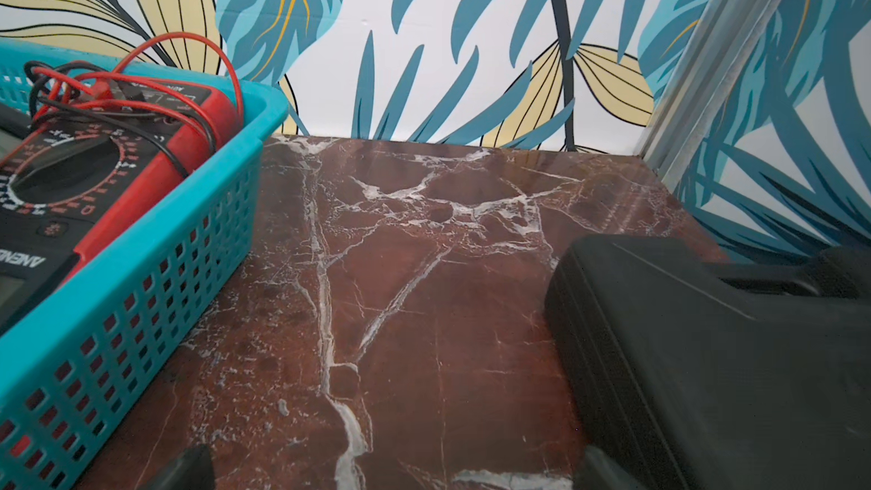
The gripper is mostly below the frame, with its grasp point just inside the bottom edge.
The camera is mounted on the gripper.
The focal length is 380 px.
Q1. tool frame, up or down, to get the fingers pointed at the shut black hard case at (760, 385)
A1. You'd move down.

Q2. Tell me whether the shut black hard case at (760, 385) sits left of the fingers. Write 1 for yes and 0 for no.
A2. 0

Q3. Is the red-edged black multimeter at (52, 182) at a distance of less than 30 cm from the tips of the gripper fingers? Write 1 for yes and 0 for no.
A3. 1

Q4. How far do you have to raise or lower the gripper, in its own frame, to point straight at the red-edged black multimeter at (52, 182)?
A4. The gripper should go 38 mm up.

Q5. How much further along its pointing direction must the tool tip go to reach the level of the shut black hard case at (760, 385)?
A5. Estimated 55 mm.

